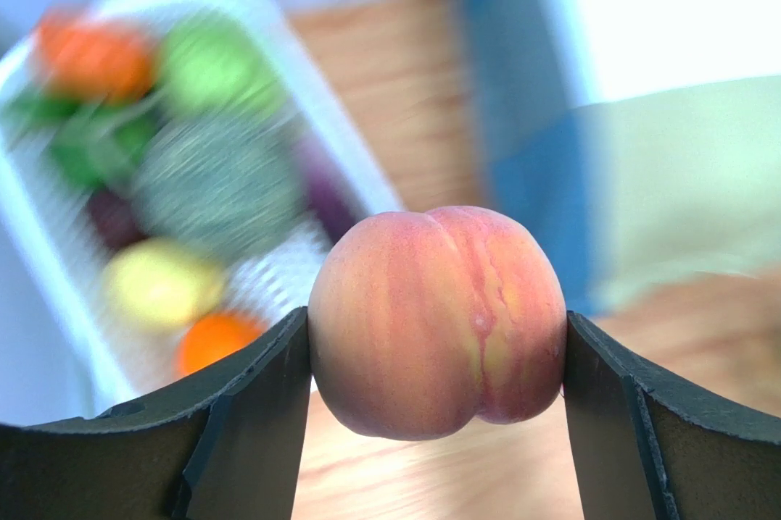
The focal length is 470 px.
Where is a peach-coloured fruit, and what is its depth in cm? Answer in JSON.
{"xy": [439, 310], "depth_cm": 11.7}
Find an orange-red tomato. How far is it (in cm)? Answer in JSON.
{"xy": [223, 332], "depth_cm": 36.8}
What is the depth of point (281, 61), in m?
0.404
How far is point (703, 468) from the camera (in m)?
0.065
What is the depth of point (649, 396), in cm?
8.4
